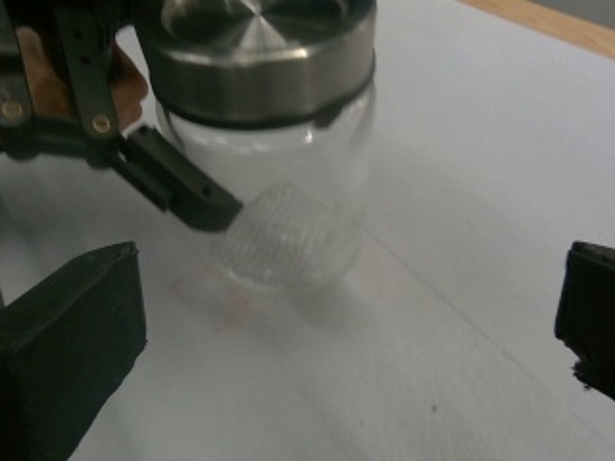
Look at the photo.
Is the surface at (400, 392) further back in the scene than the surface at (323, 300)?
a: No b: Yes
a
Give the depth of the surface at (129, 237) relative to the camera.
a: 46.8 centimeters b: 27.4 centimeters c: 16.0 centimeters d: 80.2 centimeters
b
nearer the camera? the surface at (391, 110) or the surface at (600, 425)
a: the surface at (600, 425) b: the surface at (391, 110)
a
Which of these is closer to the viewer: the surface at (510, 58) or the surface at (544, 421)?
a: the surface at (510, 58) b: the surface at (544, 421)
b
